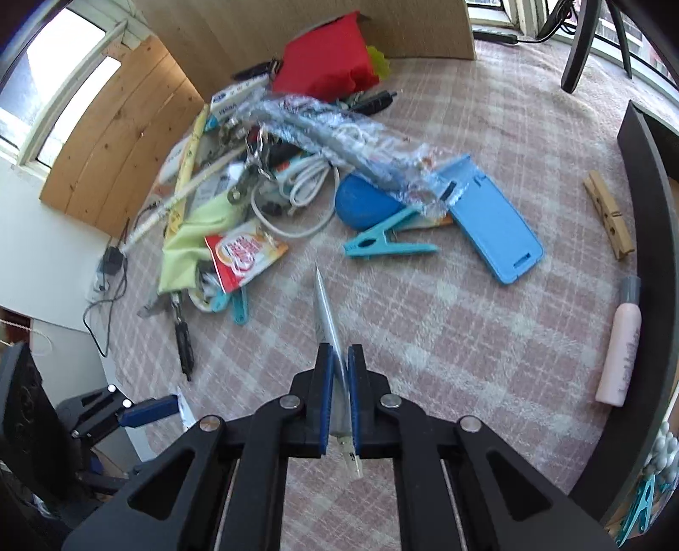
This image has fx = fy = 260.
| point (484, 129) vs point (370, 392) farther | point (484, 129) |
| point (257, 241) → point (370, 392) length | 15 cm |
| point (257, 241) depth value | 20 cm |
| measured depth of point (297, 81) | 17 cm |
